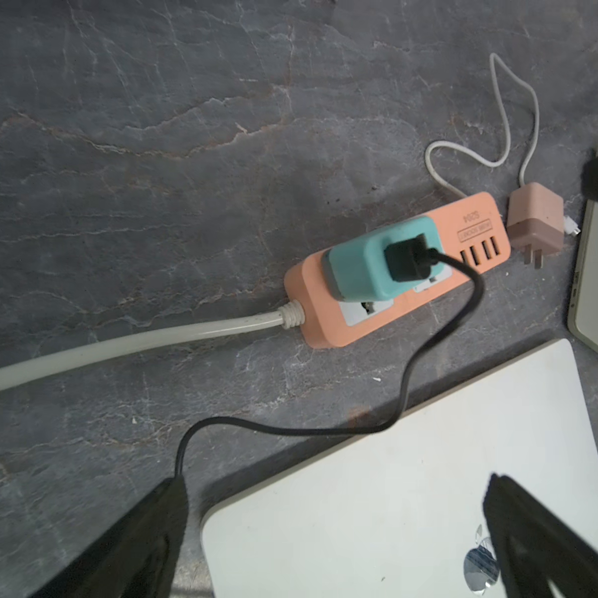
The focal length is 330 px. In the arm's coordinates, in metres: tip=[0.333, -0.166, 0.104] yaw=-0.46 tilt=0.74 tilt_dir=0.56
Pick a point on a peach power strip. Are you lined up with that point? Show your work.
Peach power strip: pixel (469, 223)
Where the gripper would land if lowered vertically: (256, 425)
Gap right in the image ~ 0.128 m
Gap up in the image ~ 0.116 m
Image right, in the arm's axes = (cos(yaw), sin(yaw)) = (cos(-0.46), sin(-0.46)) = (0.896, -0.444)
Image up, in the arm's axes = (-sin(yaw), cos(yaw)) = (0.444, 0.896)
Move = gap right * image right + gap up * image up = 0.128 * (0.896, -0.444) + 0.116 * (0.444, 0.896) = (0.166, 0.047) m
Target = tip + move = (0.333, -0.166) + (0.166, 0.047) = (0.499, -0.119) m
Length of the move = sqrt(0.166**2 + 0.047**2) = 0.173 m
Lined up (within 0.02 m)? 0.173 >= 0.02, so no
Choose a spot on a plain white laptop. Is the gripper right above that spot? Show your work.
Plain white laptop: pixel (366, 524)
Where the gripper would land if lowered vertically: (256, 425)
Gap right in the image ~ 0.062 m
Gap up in the image ~ -0.055 m
Image right, in the arm's axes = (cos(yaw), sin(yaw)) = (cos(-0.46), sin(-0.46)) = (0.896, -0.444)
Image up, in the arm's axes = (-sin(yaw), cos(yaw)) = (0.444, 0.896)
Move = gap right * image right + gap up * image up = 0.062 * (0.896, -0.444) + (-0.055) * (0.444, 0.896) = (0.031, -0.077) m
Target = tip + move = (0.333, -0.166) + (0.031, -0.077) = (0.364, -0.243) m
Length of the move = sqrt(0.031**2 + (-0.077)**2) = 0.083 m
Lined up (within 0.02 m)? 0.083 >= 0.02, so no
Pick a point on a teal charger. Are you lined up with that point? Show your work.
Teal charger: pixel (356, 268)
Where the gripper would land if lowered vertically: (256, 425)
Gap right in the image ~ 0.028 m
Gap up in the image ~ 0.072 m
Image right, in the arm's axes = (cos(yaw), sin(yaw)) = (cos(-0.46), sin(-0.46)) = (0.896, -0.444)
Image up, in the arm's axes = (-sin(yaw), cos(yaw)) = (0.444, 0.896)
Move = gap right * image right + gap up * image up = 0.028 * (0.896, -0.444) + 0.072 * (0.444, 0.896) = (0.057, 0.052) m
Target = tip + move = (0.333, -0.166) + (0.057, 0.052) = (0.390, -0.114) m
Length of the move = sqrt(0.057**2 + 0.052**2) = 0.077 m
Lined up (within 0.02 m)? 0.077 >= 0.02, so no
